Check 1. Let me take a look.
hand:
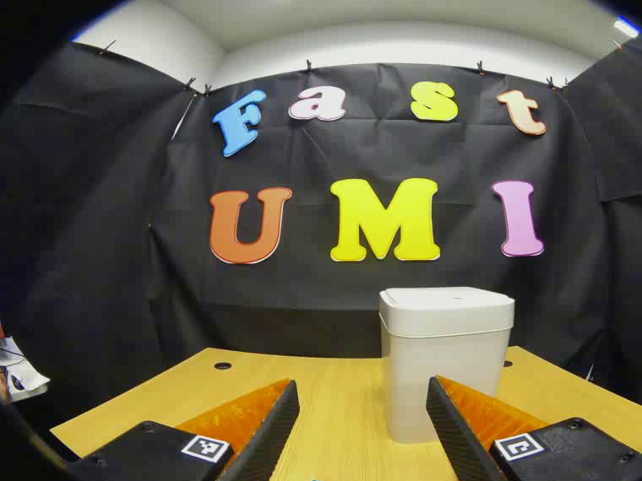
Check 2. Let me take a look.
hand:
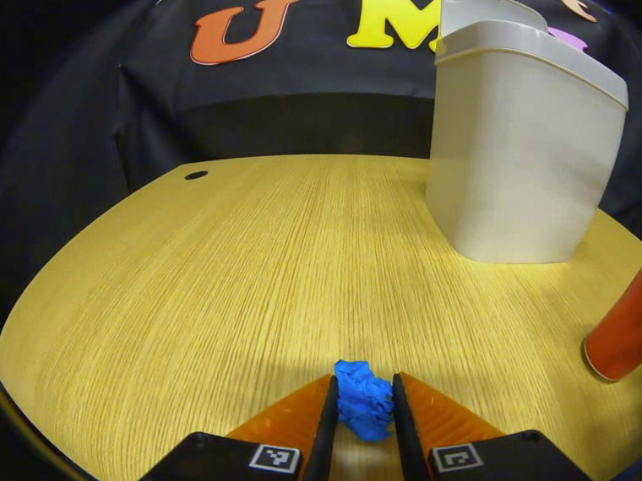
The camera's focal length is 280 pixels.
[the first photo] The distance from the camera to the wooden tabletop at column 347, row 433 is 34 centimetres.
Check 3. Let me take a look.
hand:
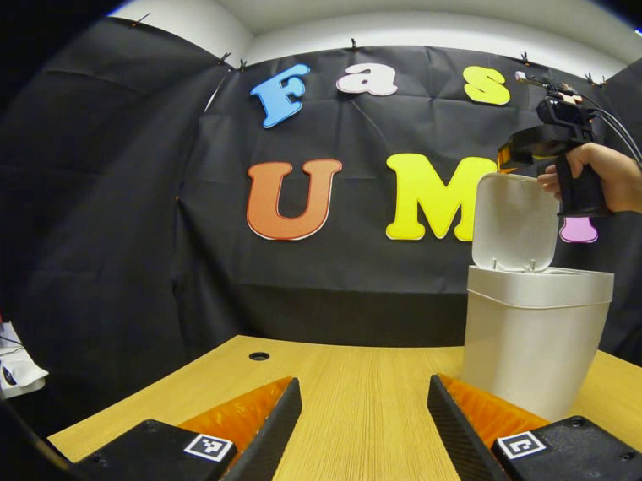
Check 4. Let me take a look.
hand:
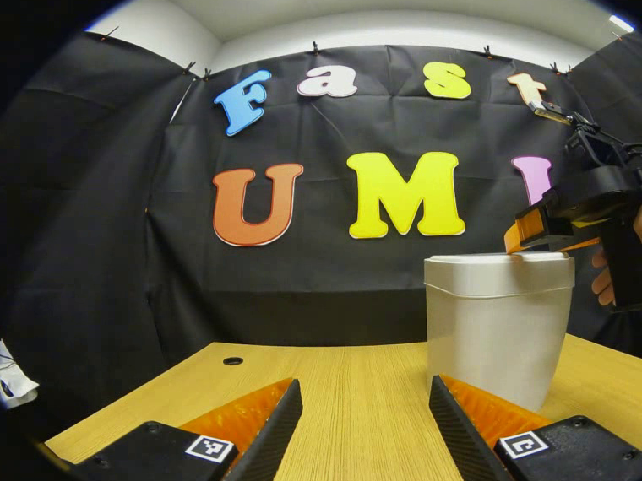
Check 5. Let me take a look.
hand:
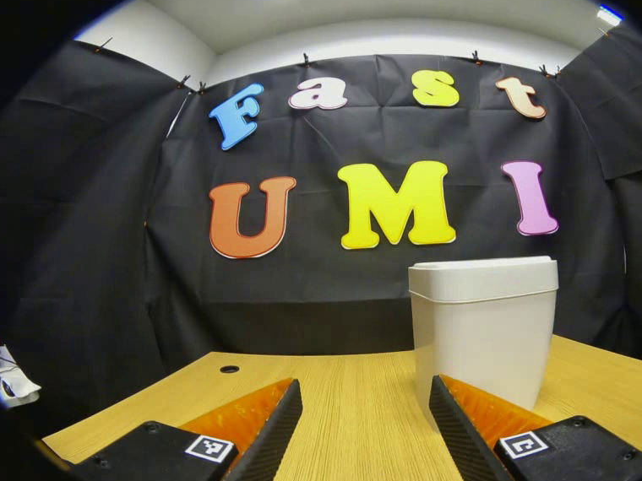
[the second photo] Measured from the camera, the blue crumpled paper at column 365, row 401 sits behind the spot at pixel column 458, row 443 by 6 centimetres.
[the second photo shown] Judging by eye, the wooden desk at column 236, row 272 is 23 centimetres from the camera.
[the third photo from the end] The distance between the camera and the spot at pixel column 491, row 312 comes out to 27 centimetres.
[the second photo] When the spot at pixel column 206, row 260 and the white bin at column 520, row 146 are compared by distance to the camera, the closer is the white bin at column 520, row 146.
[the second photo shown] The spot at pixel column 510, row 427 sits 9 centimetres from the camera.
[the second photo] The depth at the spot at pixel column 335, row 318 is 18 centimetres.
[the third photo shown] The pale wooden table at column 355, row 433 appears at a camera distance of 27 centimetres.
